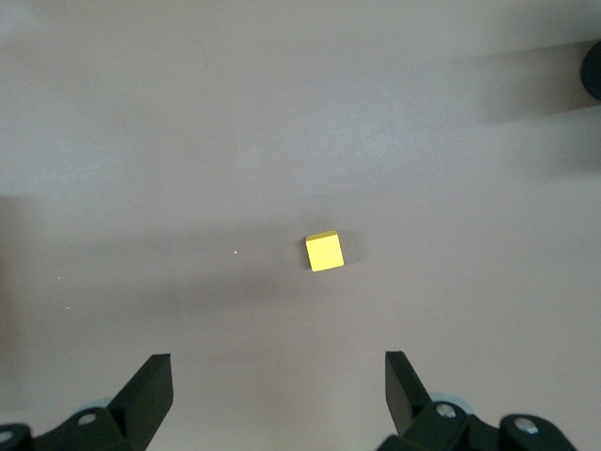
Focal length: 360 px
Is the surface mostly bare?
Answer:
Yes, mostly bare.
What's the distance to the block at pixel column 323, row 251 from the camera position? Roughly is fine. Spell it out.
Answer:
fifty-six centimetres
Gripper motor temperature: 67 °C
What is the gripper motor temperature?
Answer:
The gripper motor temperature is 67 °C.
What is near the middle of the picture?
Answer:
It is a small yellow block.
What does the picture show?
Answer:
A small yellow block sits on a plain grey surface, with two black gripper fingers at the bottom and part of a dark rounded object at the right edge.
